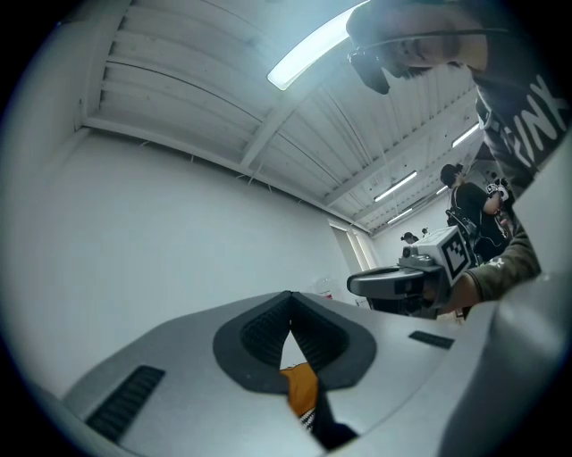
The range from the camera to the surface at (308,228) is 6.9 ft.
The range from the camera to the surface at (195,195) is 3.5 ft.
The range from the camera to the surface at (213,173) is 4.3 ft.
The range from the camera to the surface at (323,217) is 9.1 ft.
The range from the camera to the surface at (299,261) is 5.2 ft.
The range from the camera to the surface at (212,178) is 4.2 ft.
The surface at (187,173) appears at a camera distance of 3.5 ft.
